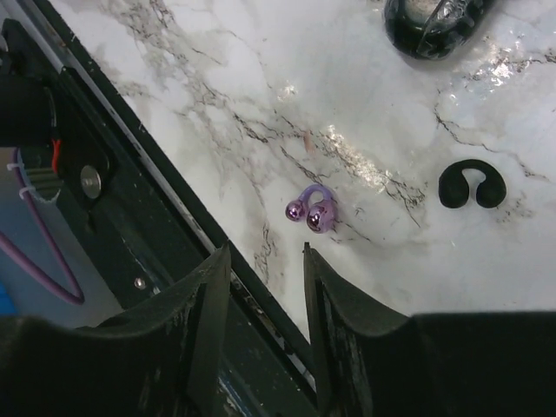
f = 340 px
claw tip to the glossy black earbud at (x=453, y=182) distance:
3.6 in
